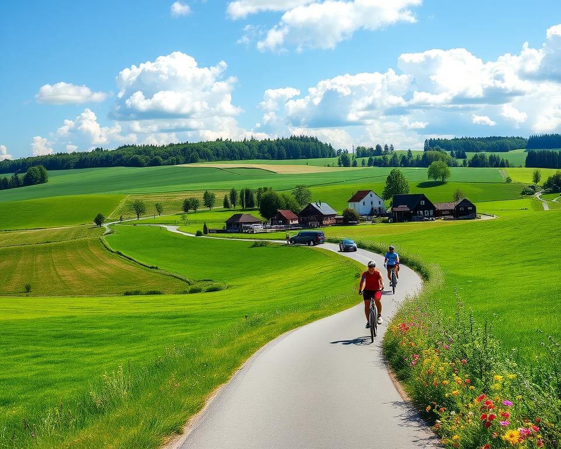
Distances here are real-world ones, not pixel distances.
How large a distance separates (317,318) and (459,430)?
1503cm

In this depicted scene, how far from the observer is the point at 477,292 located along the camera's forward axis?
27.0 m

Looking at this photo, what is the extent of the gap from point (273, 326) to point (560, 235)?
37.6m

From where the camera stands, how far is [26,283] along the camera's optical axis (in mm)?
59875

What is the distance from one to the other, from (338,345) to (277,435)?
24.5 feet

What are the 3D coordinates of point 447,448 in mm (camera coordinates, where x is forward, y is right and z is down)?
(7734, 2384, 3191)

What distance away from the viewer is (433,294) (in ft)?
83.0

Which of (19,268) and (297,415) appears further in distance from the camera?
(19,268)

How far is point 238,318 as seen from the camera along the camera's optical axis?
2844 centimetres

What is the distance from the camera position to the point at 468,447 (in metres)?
7.38

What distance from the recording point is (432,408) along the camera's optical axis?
9.57m

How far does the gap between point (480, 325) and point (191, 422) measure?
421 inches

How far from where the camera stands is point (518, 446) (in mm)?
6512

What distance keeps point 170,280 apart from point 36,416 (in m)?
42.9

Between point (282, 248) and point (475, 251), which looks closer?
point (475, 251)

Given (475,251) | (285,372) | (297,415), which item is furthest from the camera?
(475,251)

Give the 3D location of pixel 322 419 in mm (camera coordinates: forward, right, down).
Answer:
(9398, 733, 3372)

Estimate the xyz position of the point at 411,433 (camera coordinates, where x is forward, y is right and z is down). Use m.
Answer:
(8.59, 2.07, 3.30)

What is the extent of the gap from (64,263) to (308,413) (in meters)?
67.5

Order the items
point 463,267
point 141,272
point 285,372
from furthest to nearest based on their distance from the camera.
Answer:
point 141,272 > point 463,267 > point 285,372

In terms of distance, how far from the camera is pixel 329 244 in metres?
69.4

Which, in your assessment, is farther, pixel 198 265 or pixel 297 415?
pixel 198 265

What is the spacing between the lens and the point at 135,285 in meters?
56.5
